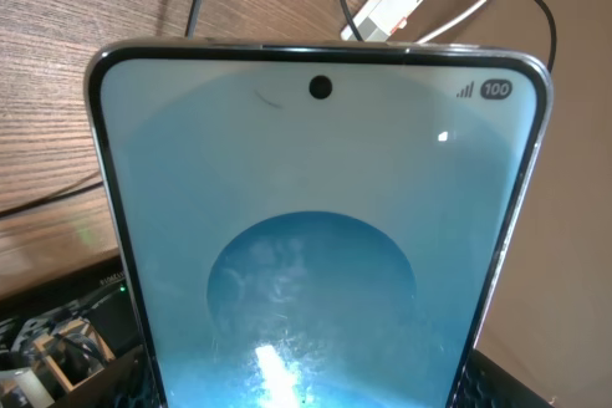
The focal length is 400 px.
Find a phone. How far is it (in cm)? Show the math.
Location: (316, 166)
Edges: (120, 244), (506, 244)
Size in the image = 506 - 120 = 386 px
Real size ≈ 6.8 cm
Depth = focal length × real size / size in the image = 400 × 6.8 / 386 = 7.0 cm
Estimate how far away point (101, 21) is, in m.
0.191
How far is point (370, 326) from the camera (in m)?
0.079
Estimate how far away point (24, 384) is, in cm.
39.2
